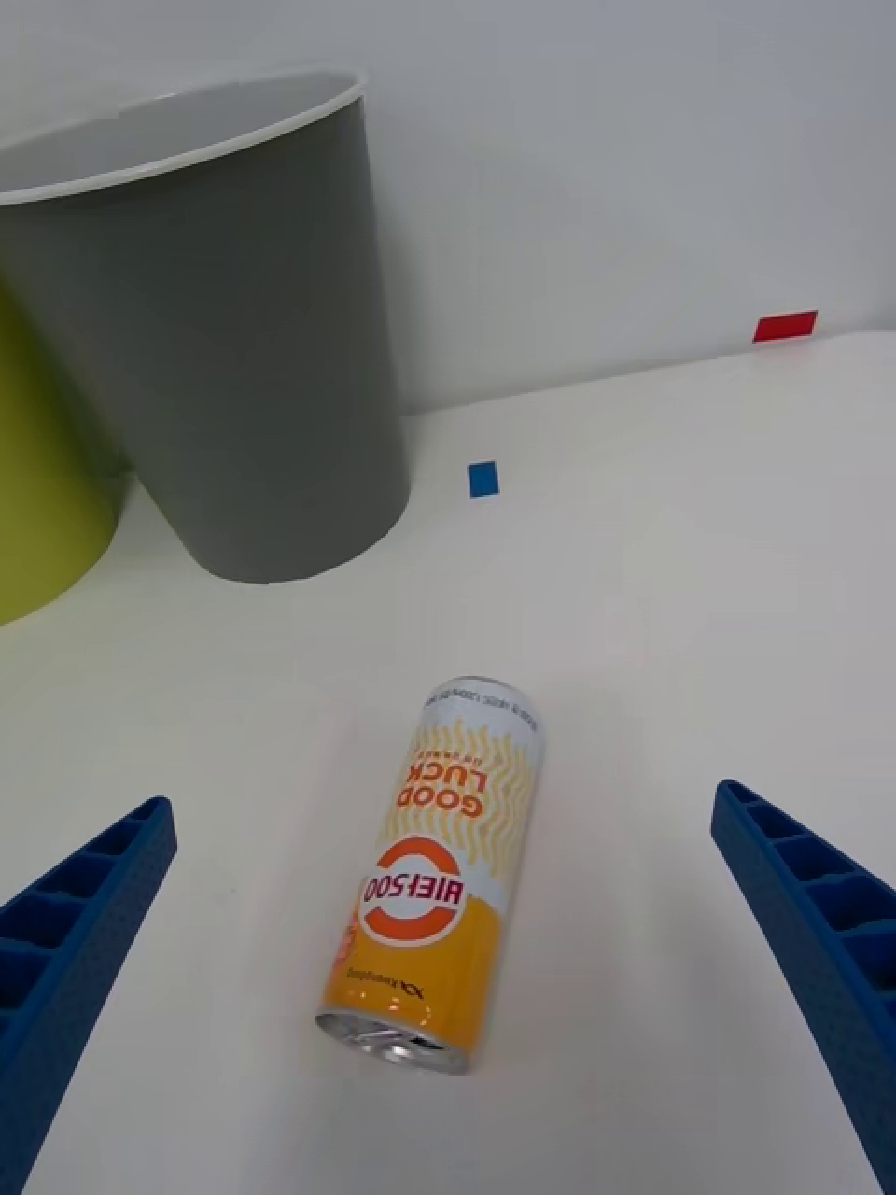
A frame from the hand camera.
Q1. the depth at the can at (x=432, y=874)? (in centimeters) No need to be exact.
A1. That's 24 centimeters.

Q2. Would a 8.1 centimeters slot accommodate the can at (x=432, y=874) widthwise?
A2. yes

